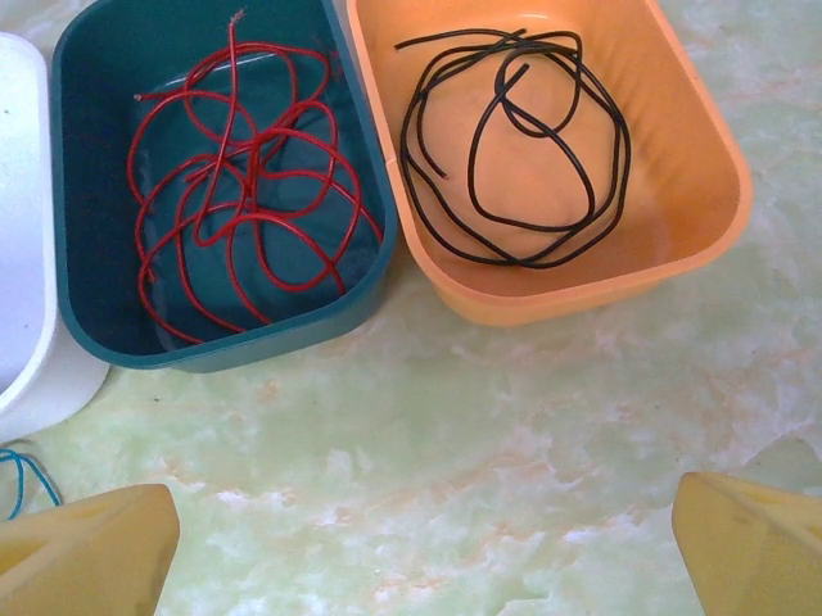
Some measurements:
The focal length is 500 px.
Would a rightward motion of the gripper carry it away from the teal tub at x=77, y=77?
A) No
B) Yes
B) Yes
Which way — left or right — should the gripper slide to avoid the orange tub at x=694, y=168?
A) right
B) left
B) left
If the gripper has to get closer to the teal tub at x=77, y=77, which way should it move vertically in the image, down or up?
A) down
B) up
B) up
